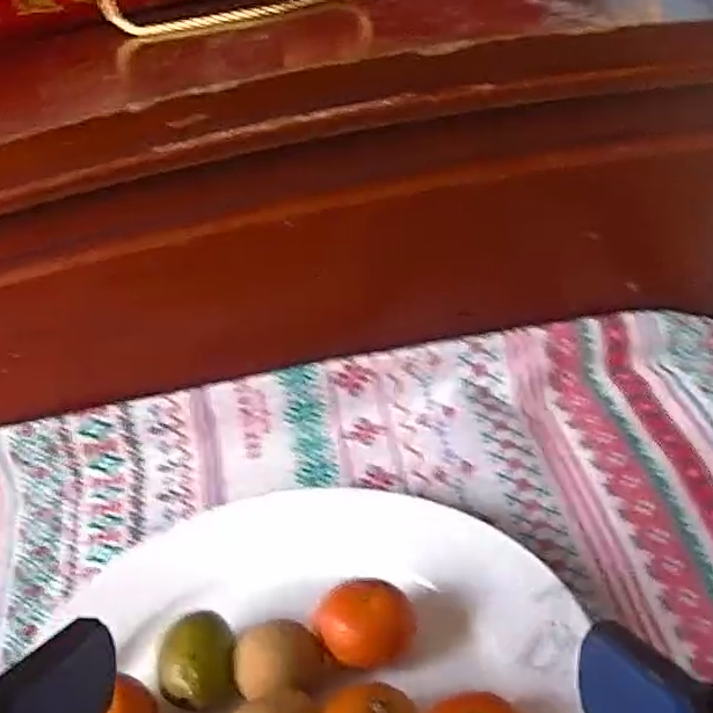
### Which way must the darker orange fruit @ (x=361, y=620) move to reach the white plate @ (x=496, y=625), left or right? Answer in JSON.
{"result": "right"}

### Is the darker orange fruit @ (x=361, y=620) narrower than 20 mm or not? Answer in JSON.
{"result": false}

